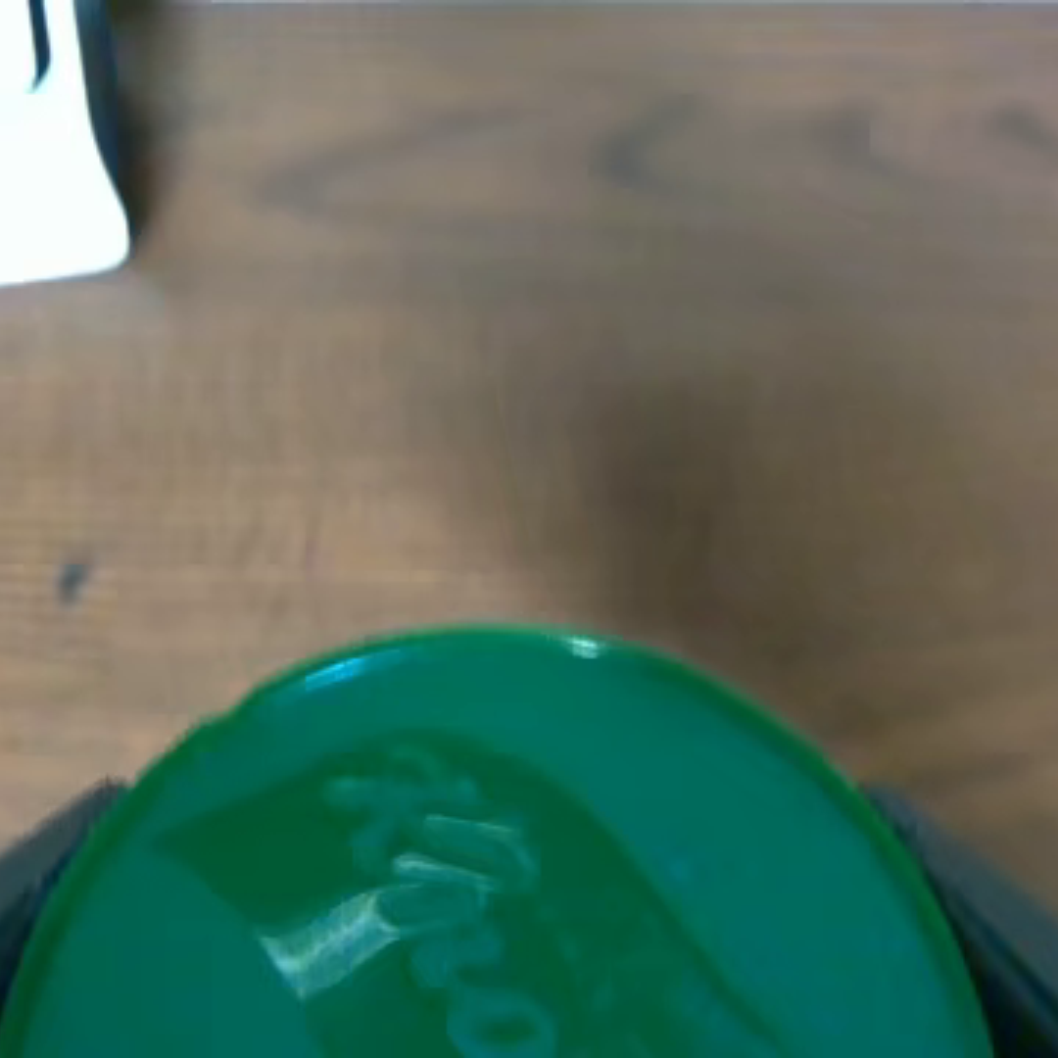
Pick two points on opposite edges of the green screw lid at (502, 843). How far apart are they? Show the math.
Real size ~ 6.4 cm
Opposite edges: (89, 843), (894, 843)
Apparent size = 894 - 89 = 805 px
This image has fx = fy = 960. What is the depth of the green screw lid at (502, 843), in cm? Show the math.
Distance = focal length * real size / apparent size = 960 * 6.4 / 805 = 7.6 cm
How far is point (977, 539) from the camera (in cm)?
34.0
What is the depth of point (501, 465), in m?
0.349
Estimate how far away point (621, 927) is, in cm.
7.1
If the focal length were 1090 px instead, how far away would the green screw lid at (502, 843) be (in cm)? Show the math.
Distance = focal length * real size / apparent size = 1090 * 6.4 / 805 = 8.7 cm
